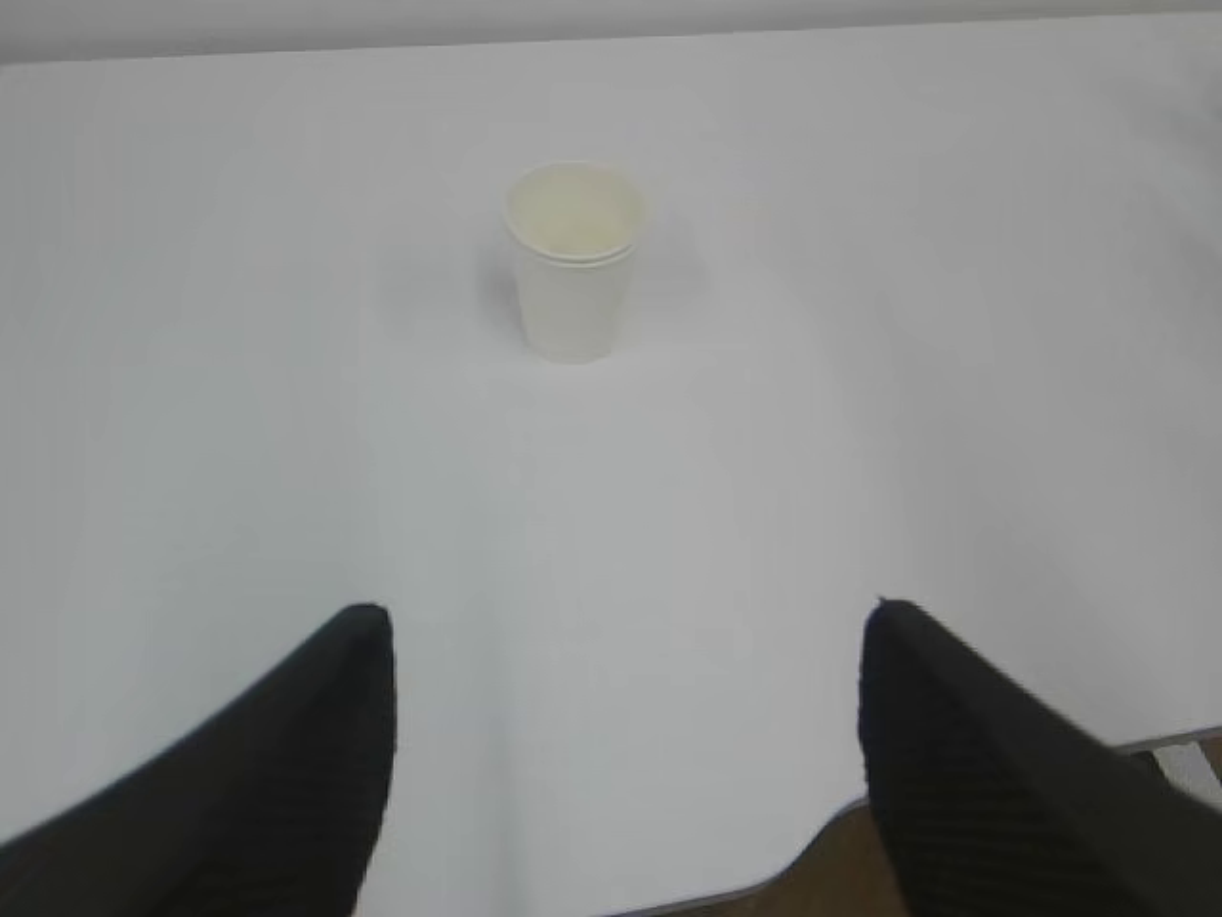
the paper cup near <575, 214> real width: 58 millimetres.
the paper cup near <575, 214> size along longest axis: 104 millimetres.
